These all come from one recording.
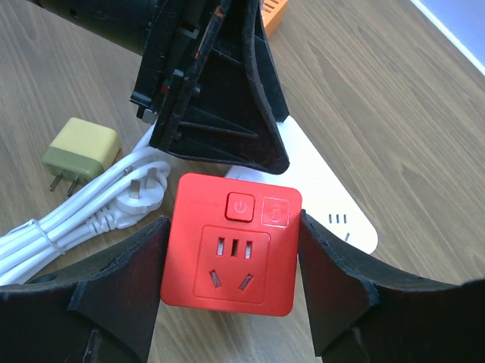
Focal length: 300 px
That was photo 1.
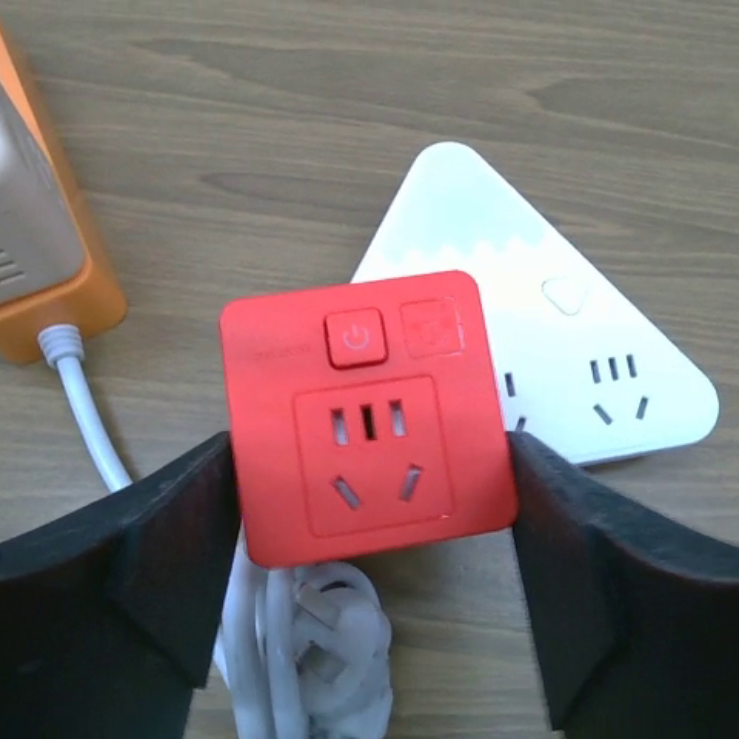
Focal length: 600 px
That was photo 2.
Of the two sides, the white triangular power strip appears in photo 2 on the right.
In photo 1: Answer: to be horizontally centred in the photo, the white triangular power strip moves left.
